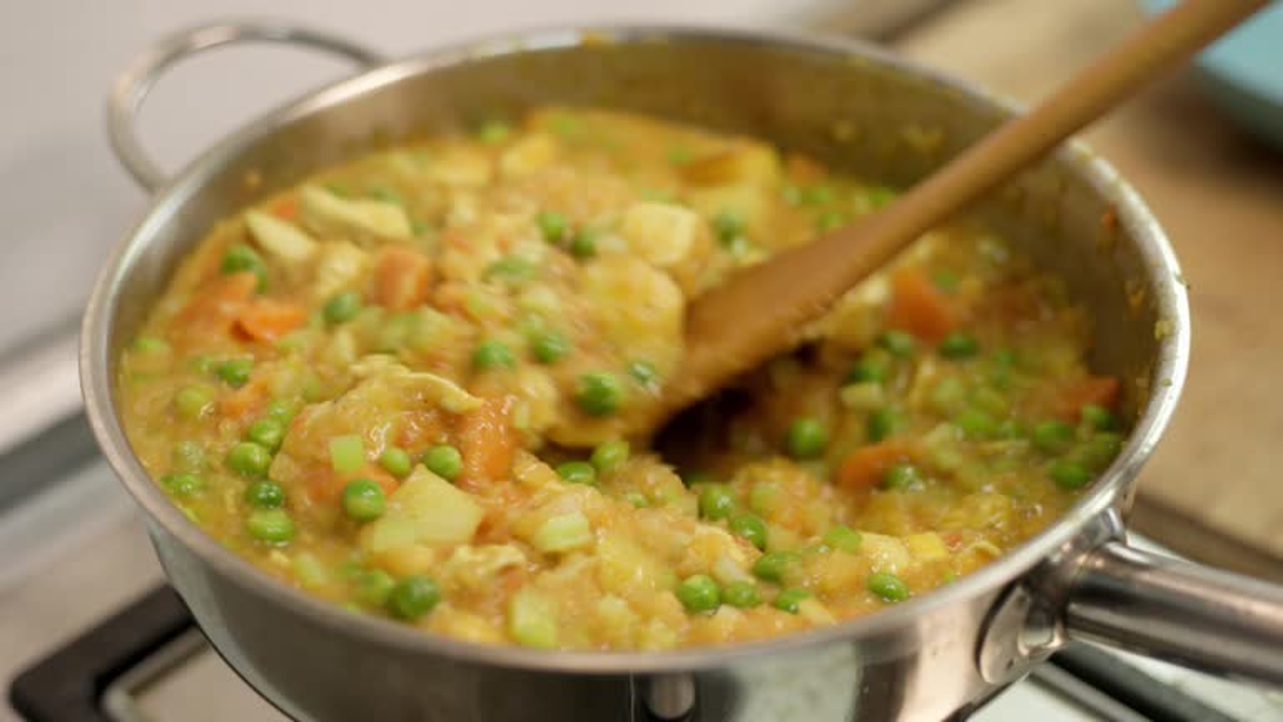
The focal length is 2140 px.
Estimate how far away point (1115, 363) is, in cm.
55.1
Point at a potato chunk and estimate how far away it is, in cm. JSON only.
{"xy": [660, 233], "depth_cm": 56.1}
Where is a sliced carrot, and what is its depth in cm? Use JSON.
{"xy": [486, 443], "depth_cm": 50.2}
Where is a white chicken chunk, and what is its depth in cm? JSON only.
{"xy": [351, 214], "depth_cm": 57.3}
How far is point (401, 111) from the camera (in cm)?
61.1
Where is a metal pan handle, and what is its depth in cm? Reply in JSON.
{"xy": [184, 49], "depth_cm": 57.0}
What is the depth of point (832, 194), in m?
0.633
